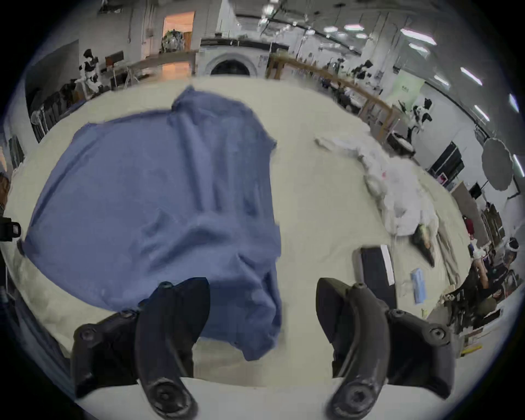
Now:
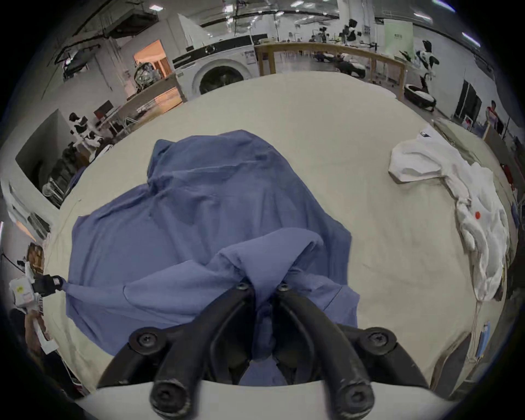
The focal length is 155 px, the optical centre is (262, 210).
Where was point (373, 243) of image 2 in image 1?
[288, 156]
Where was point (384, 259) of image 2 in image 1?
[293, 163]
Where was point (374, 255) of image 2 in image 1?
[287, 160]
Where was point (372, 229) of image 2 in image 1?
[290, 151]
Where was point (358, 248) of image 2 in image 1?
[278, 154]
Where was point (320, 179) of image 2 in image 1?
[269, 130]
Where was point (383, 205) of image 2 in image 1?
[301, 148]
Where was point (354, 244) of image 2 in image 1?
[277, 152]
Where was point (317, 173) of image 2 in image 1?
[269, 128]
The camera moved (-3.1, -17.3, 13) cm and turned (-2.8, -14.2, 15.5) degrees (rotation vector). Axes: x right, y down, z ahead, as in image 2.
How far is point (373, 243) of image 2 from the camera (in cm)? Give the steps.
Same point in image 1: (288, 156)
Lens distortion: too large to triangulate
Estimated depth ≈ 13.5 cm
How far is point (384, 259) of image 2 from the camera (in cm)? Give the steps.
Same point in image 1: (293, 163)
Lens distortion: too large to triangulate
Estimated depth ≈ 12.4 cm
